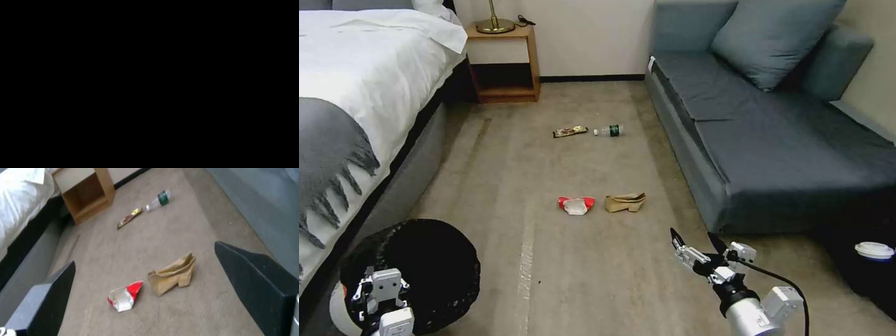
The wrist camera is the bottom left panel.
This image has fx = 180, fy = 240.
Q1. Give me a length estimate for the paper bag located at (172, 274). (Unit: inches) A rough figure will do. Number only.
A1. 7

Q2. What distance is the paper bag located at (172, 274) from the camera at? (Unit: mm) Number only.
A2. 663

